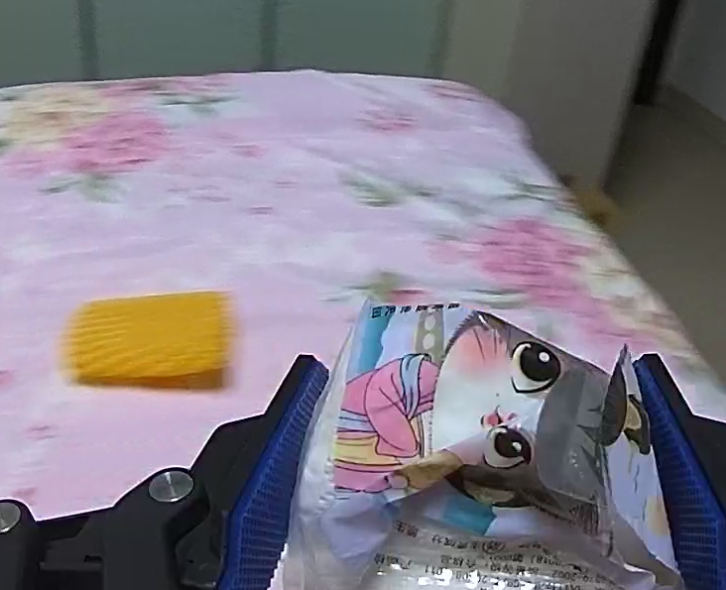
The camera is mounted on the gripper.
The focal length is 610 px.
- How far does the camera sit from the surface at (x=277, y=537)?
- ~8.8 centimeters
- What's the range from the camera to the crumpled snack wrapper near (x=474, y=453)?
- ~8.8 centimeters
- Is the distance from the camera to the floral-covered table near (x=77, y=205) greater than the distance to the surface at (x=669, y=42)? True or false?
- false
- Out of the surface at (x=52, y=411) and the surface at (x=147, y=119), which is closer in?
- the surface at (x=52, y=411)
